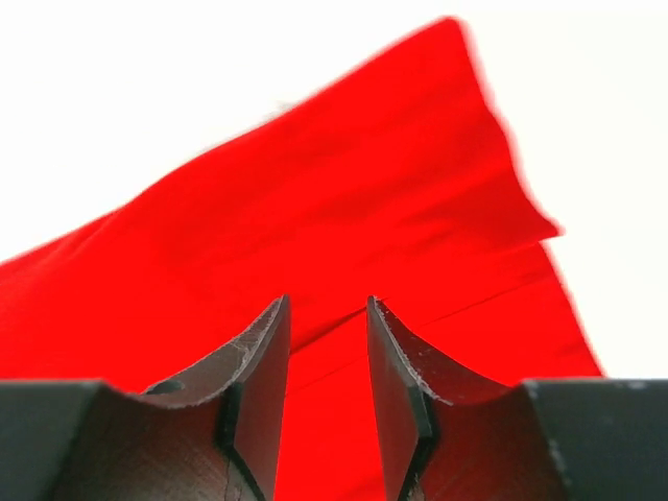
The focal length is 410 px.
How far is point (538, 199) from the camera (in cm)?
21.4
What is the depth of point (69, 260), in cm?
22.7
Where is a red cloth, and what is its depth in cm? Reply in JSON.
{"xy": [381, 190], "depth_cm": 21.3}
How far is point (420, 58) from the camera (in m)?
0.201
